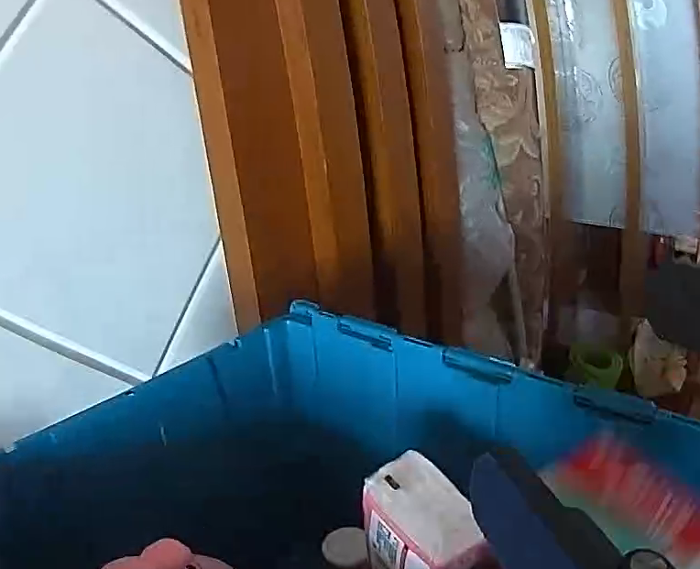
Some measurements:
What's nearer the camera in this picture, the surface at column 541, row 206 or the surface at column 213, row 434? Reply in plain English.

Comparing how far the surface at column 541, row 206 and the surface at column 213, row 434 are from the camera, the nearer is the surface at column 213, row 434.

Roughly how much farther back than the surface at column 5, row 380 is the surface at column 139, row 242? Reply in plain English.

How much farther the surface at column 139, row 242 is than the surface at column 5, row 380 from the camera: 12.4 cm.

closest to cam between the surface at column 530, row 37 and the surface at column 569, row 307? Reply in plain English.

Of the surface at column 530, row 37 and the surface at column 569, row 307, nearest the camera position is the surface at column 530, row 37.

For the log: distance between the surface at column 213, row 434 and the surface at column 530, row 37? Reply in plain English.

The surface at column 213, row 434 and the surface at column 530, row 37 are 107.4 cm apart.

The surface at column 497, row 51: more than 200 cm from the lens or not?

no

